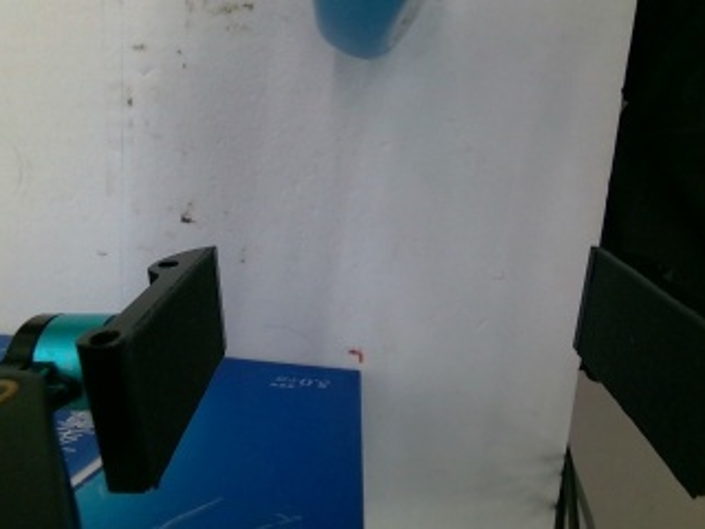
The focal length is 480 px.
Nearer to camera: the point at x=538, y=188, or the box at x=256, y=452? box at x=256, y=452
The point at x=364, y=150 is how far from the camera in cm? Round it. Just the number. 29
Which would the camera see as farther away: the point at x=285, y=428 or the point at x=681, y=505? point at x=681, y=505
How much distance lies between the point at x=122, y=95 and the box at x=256, y=452, point to point in cm? Round it. Just the number. 22
How much distance separates the camera from the point at x=122, y=95 in cm? Round it. Just the number. 29
Compute the depth of the point at x=159, y=239 in camera coordinates. Give it in cm. Round it. Just the number. 30
What distance separates the point at x=651, y=168 from the camera in cm? Round it. Just the number. 32
